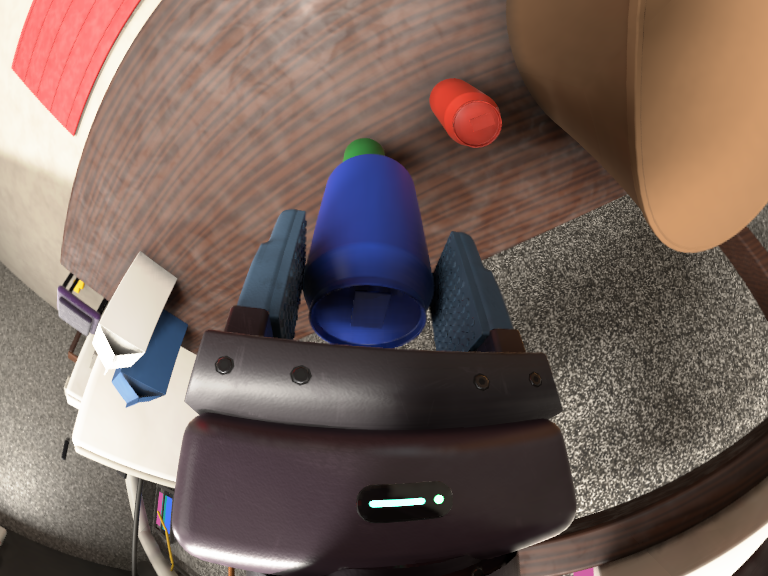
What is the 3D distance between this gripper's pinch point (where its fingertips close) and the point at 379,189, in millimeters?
34

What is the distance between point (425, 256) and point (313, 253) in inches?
1.90

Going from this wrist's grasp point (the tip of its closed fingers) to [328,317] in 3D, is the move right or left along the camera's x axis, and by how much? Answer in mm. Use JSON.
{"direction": "left", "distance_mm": 19}

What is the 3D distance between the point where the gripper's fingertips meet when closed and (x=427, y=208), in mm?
346

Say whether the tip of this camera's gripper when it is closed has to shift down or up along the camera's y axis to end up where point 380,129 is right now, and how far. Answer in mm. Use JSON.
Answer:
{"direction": "up", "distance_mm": 193}

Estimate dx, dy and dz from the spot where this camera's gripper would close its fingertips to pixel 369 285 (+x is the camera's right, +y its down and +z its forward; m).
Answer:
(0.000, 0.015, -0.026)

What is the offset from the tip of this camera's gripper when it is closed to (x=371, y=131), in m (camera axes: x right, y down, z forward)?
(-0.012, -0.191, 0.221)

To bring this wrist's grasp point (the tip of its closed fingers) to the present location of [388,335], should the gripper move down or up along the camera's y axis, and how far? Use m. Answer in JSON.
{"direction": "down", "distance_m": 0.038}

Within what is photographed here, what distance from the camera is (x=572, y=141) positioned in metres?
0.35

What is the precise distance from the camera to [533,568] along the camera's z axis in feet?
0.92

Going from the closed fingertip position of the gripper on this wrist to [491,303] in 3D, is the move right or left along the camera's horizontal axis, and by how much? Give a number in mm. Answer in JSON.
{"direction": "right", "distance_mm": 41}

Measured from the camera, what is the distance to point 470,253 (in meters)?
0.11

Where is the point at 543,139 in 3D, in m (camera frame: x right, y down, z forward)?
(0.235, -0.219, 0.351)

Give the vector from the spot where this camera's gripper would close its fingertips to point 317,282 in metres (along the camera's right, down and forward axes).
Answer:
(-0.021, 0.013, -0.017)

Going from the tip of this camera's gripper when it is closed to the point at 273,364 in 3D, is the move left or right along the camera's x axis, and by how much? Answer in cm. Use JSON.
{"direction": "left", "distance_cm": 2.0}

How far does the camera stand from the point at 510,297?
55.99 inches

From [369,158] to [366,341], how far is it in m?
0.10

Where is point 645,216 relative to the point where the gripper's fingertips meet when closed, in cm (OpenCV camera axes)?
(22.3, -4.4, 4.2)

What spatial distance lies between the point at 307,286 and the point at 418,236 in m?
0.05

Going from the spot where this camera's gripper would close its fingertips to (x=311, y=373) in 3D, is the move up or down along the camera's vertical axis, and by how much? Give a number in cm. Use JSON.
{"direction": "down", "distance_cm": 3.4}
